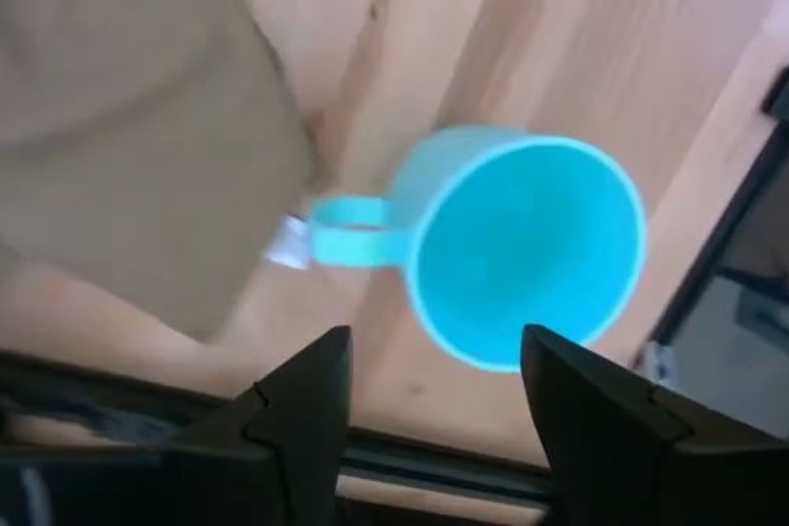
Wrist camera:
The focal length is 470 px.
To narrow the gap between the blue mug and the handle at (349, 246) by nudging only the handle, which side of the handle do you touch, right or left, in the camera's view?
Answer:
Left
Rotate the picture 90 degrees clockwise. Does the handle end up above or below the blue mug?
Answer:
Above
